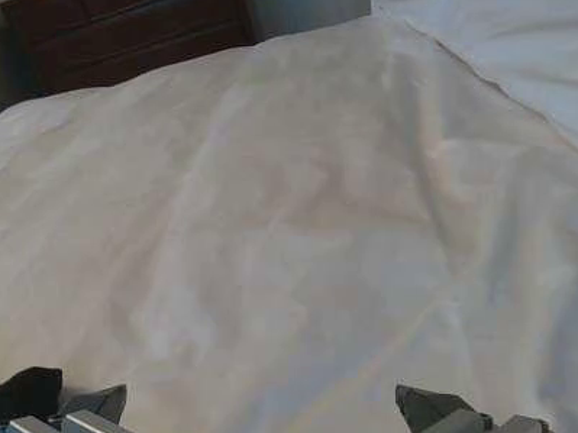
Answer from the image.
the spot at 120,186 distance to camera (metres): 0.727
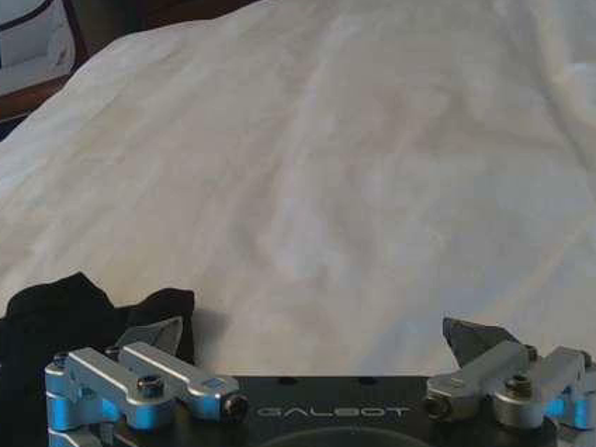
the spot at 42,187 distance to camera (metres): 0.709
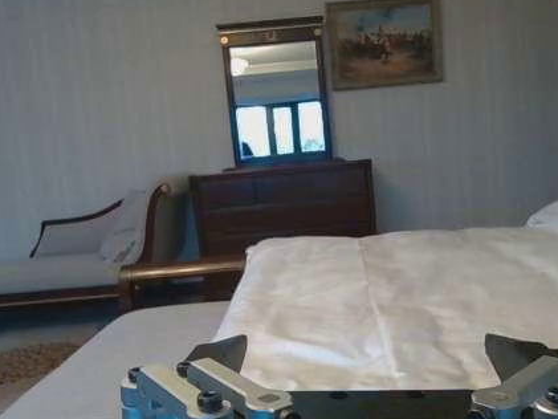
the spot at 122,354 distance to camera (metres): 1.400
